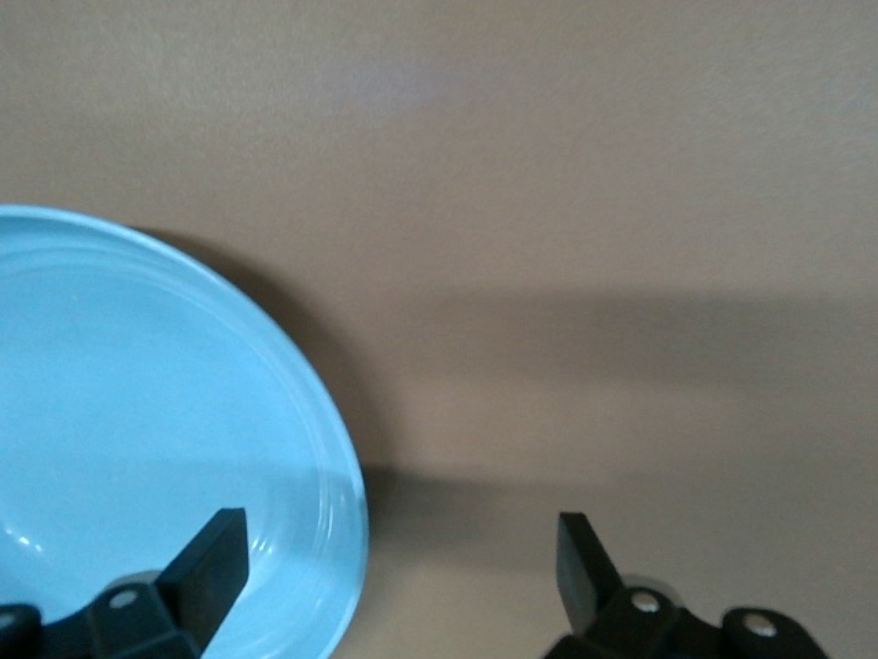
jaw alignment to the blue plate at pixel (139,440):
Left: 0.097 metres and up: 0.018 metres.
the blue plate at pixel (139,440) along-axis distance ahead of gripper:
0.027 metres.
